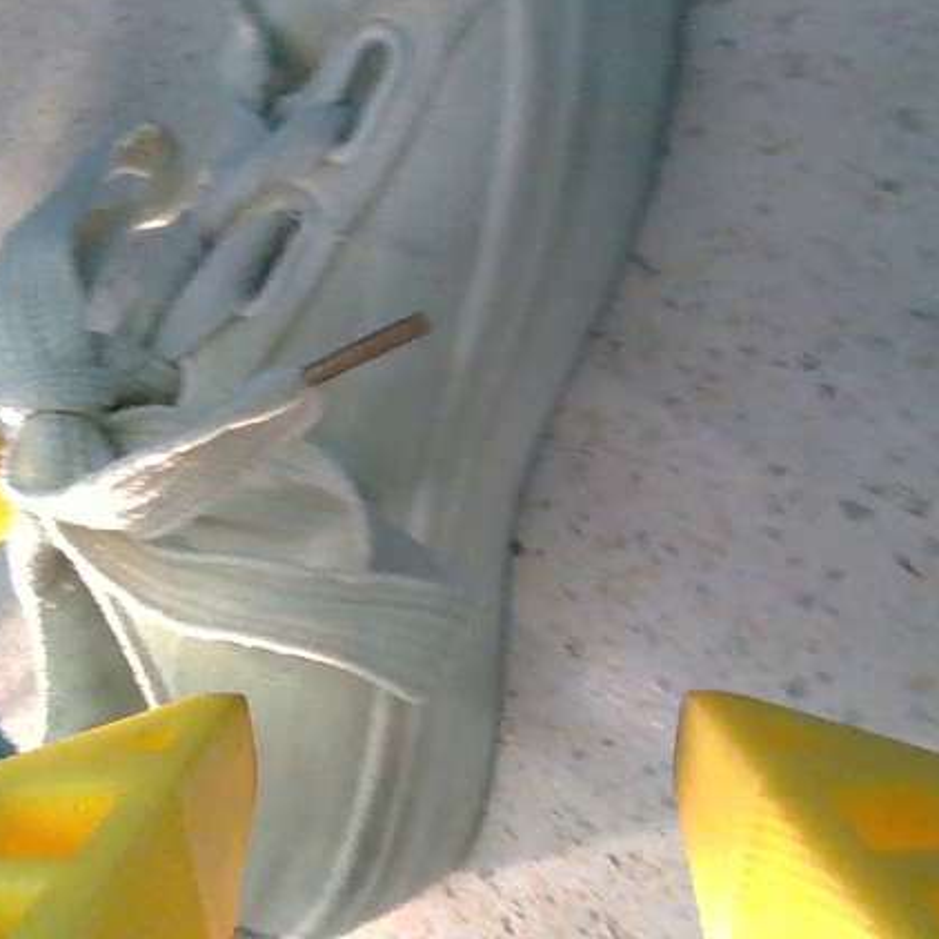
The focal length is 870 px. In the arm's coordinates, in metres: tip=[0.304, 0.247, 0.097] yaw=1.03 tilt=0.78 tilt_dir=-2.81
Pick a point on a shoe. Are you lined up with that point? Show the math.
Shoe: pixel (450, 43)
Going straight down, the gripper lands at: (741, 601)
Error right in the image: about -0.028 m
Error up in the image: about 0.095 m
Image right, in the arm's axes = (cos(yaw), sin(yaw)) = (cos(1.03), sin(1.03)) = (0.515, 0.857)
Image up, in the arm's axes = (-sin(yaw), cos(yaw)) = (-0.857, 0.515)
Move = error right * image right + error up * image up = -0.028 * (0.515, 0.857) + 0.095 * (-0.857, 0.515) = (-0.096, 0.025) m
Goal = tip + move = (0.304, 0.247) + (-0.096, 0.025) = (0.208, 0.272) m
Length of the move = sqrt((-0.096)^2 + 0.025^2) = 0.099 m
Lined up (within 0.02 m)? 0.099 >= 0.02, so no
